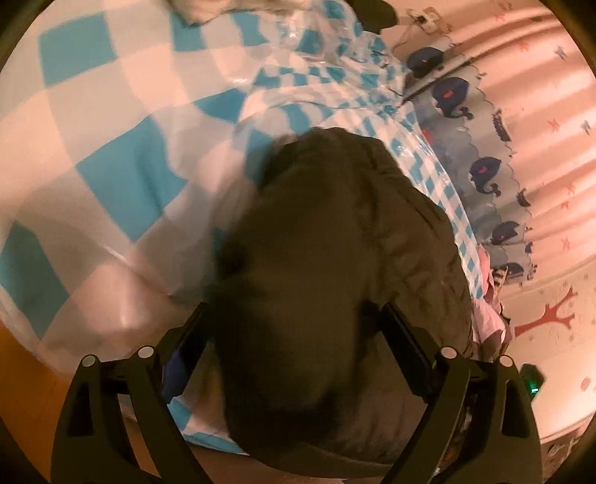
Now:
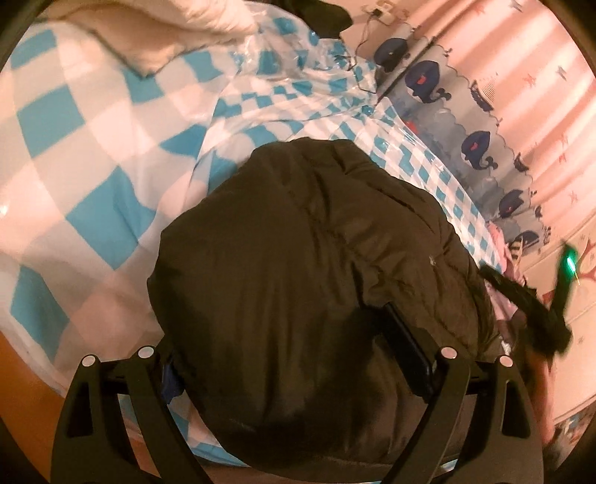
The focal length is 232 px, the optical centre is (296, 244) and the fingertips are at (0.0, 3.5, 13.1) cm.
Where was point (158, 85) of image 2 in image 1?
[201, 37]
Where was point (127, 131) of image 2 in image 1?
[164, 79]
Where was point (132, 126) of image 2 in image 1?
[170, 75]
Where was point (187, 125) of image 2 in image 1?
[227, 87]
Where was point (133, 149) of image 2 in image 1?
[169, 101]
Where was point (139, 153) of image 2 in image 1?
[173, 107]
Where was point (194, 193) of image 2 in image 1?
[232, 164]
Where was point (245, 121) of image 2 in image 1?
[281, 96]
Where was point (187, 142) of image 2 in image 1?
[225, 105]
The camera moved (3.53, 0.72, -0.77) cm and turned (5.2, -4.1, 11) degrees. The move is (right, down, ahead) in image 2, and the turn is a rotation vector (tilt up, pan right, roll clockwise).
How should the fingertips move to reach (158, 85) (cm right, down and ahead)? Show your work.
In image 1: (201, 37)
Lens distortion: too large to triangulate
Depth by eye ≈ 17.2 cm
Right of the camera ≈ -15.0 cm
Down from the camera ≈ -17.2 cm
Offset = (right, down, depth) − fingertips = (-15.0, -17.2, 17.2) − (0.0, 3.5, 13.1) = (-15.0, -20.7, 4.1) cm
Would closing now pinch that exact spot? no
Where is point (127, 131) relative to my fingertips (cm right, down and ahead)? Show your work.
In image 1: (164, 79)
Lens distortion: too large to triangulate
Depth by eye ≈ 13.6 cm
Right of the camera ≈ -13.9 cm
Down from the camera ≈ -9.3 cm
Offset = (right, down, depth) − fingertips = (-13.9, -9.3, 13.6) − (0.0, 3.5, 13.1) = (-13.9, -12.8, 0.5) cm
Would closing now pinch that exact spot? no
